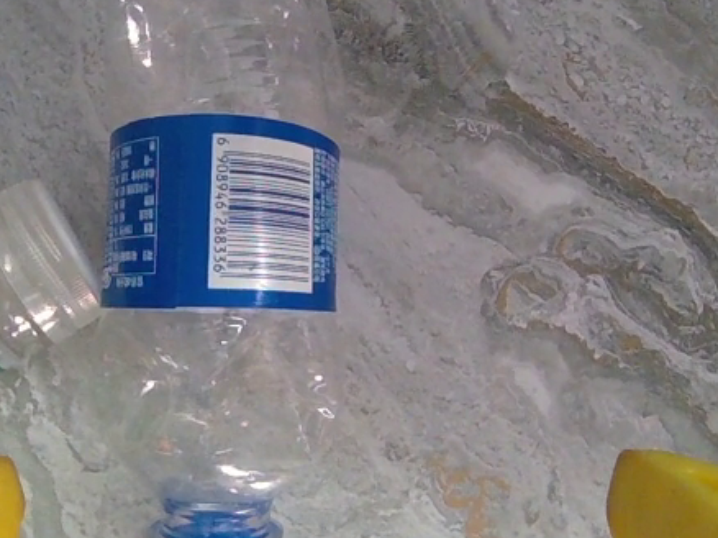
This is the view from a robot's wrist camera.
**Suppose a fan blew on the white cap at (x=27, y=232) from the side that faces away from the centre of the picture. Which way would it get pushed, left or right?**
Right.

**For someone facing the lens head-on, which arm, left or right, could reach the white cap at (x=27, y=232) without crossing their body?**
Right.

